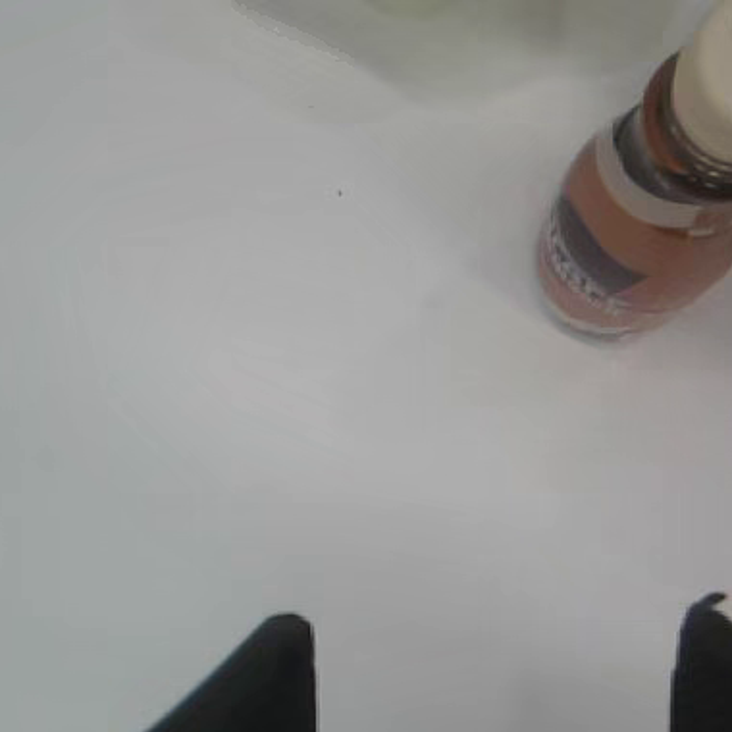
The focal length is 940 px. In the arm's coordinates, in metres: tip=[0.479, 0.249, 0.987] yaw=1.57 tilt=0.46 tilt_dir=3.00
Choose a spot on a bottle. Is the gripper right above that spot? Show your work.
Bottle: pixel (655, 207)
Where the gripper would land: (443, 571)
Offset right in the picture ≈ 0.049 m
Offset up in the picture ≈ 0.100 m
Picture right, in the arm's axes = (cos(yaw), sin(yaw)) = (cos(1.57), sin(1.57)) = (0.001, 1.000)
Picture up, in the arm's axes = (-sin(yaw), cos(yaw)) = (-1.000, 0.001)
Move = offset right * picture right + offset up * picture up = 0.049 * (0.001, 1.000) + 0.100 * (-1.000, 0.001) = (-0.100, 0.049) m
Goal = tip + move = (0.479, 0.249) + (-0.100, 0.049) = (0.379, 0.298) m
Distance to move = sqrt((-0.100)^2 + 0.049^2) = 0.111 m
Lined up (within 0.02 m)? 0.111 >= 0.02, so no
